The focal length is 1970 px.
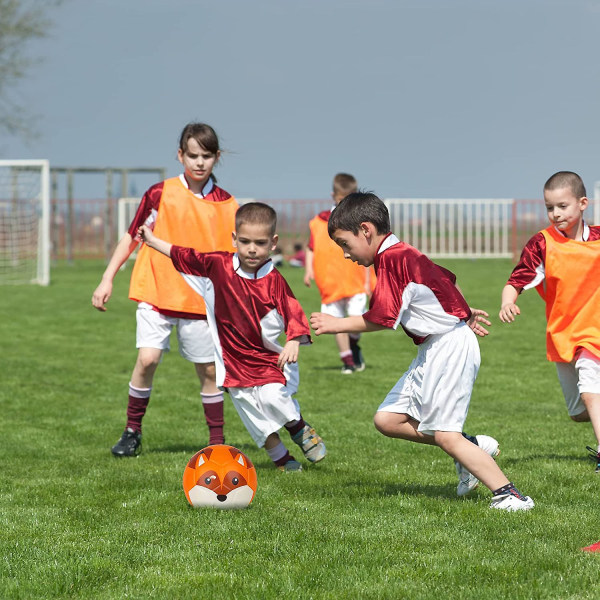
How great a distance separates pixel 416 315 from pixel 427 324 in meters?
0.08

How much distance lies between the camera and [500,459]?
12.8 m

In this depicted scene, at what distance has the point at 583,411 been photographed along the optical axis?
1236 centimetres

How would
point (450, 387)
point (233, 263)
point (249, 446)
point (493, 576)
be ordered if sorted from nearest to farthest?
point (493, 576) < point (450, 387) < point (233, 263) < point (249, 446)

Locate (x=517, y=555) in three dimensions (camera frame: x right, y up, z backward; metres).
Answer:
(0.91, -1.07, -8.23)

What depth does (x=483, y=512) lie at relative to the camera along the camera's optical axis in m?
9.68

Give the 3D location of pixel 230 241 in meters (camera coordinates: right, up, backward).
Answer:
(-0.47, 0.40, -13.37)

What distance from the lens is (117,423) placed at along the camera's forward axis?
1612cm

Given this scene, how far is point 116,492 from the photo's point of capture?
11016mm

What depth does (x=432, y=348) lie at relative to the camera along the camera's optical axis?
32.4ft

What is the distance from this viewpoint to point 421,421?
32.8ft

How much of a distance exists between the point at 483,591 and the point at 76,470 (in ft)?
18.3

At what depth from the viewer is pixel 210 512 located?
9930 millimetres

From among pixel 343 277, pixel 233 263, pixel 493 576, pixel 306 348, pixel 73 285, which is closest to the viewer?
pixel 493 576

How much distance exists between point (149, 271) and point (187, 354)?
0.63m

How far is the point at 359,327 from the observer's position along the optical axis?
9.35m

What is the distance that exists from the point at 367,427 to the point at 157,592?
817 centimetres

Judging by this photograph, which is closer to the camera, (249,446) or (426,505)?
(426,505)

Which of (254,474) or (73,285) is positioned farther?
(73,285)

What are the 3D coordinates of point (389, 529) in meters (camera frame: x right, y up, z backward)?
(0.42, -1.07, -9.15)

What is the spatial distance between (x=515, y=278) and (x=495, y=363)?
1145cm

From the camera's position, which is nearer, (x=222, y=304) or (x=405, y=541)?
(x=405, y=541)

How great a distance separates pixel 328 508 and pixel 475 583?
8.77 ft
